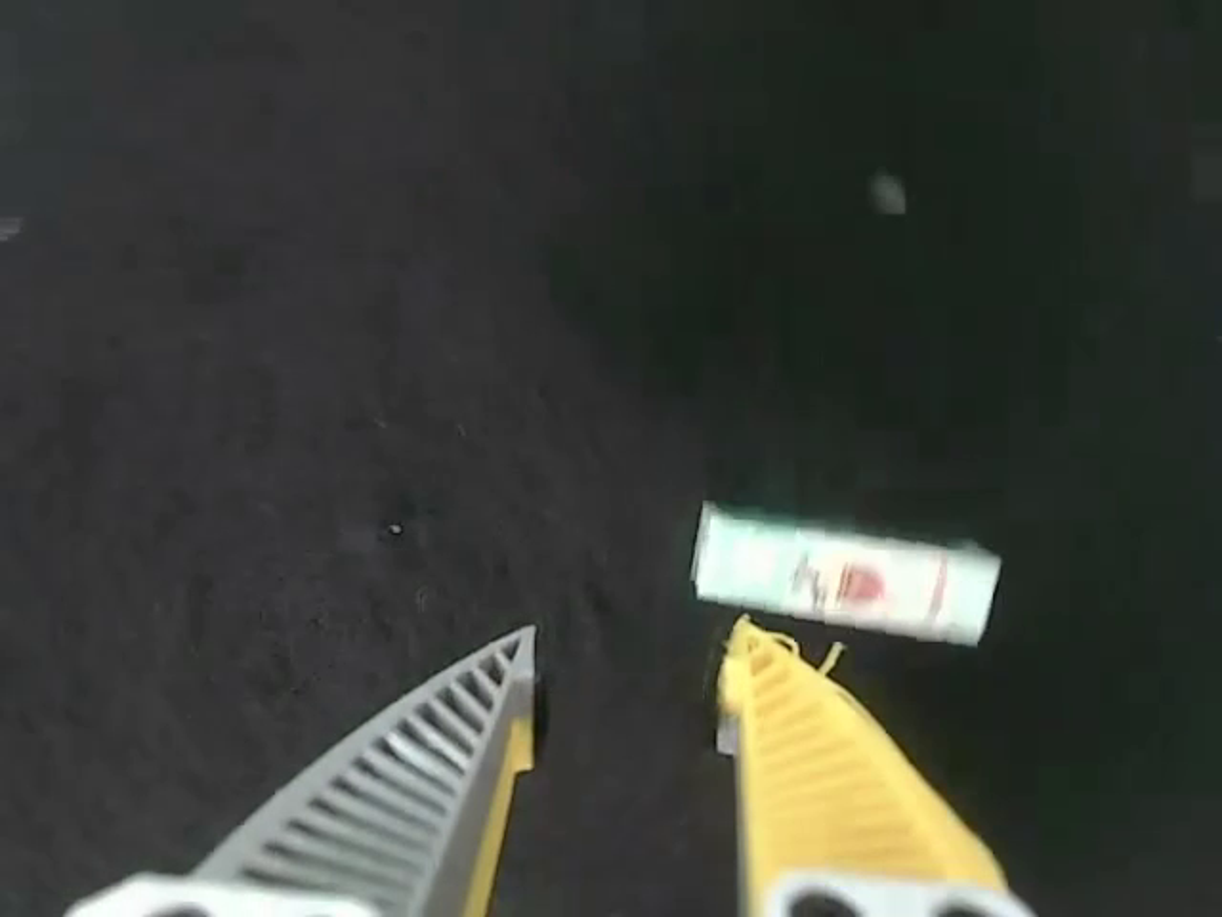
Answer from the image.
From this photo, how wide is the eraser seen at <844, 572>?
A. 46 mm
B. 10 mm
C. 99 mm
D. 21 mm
D
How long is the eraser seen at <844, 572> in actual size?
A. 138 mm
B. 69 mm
B
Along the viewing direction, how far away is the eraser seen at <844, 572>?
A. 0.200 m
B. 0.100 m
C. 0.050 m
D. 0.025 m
A
